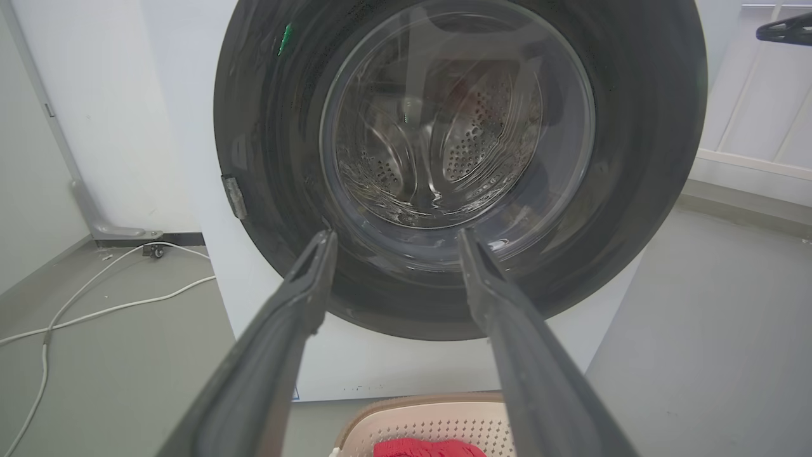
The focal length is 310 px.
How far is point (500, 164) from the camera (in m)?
0.421
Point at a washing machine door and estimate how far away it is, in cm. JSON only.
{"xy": [266, 159], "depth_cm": 31.8}
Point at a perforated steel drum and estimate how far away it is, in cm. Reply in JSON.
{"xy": [469, 140], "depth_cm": 40.2}
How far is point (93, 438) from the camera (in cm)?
51.6
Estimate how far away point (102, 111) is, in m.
0.830
